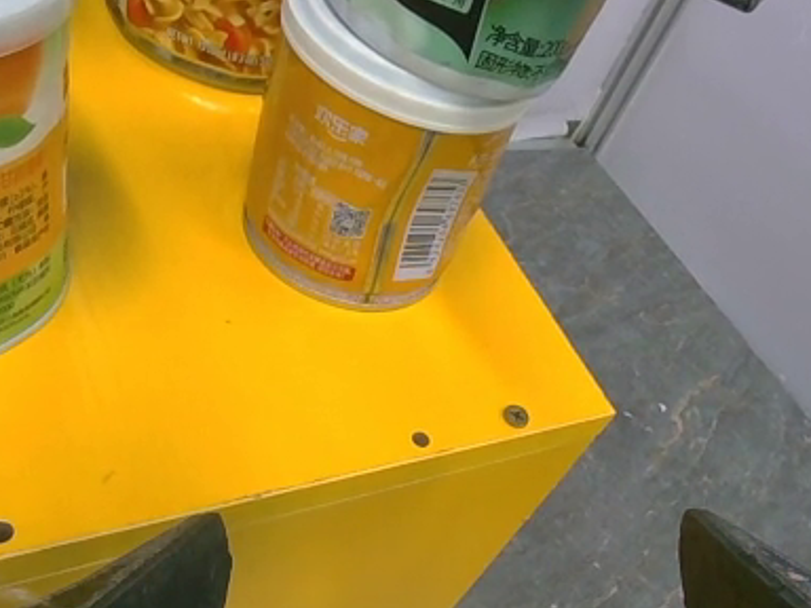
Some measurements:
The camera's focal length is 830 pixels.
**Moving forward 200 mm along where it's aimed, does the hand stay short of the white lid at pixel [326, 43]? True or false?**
False

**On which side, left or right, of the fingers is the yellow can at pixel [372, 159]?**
Left

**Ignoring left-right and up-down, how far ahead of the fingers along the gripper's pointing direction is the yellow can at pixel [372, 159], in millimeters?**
~98 mm

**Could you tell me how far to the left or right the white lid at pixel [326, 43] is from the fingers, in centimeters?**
Left 2.8 cm

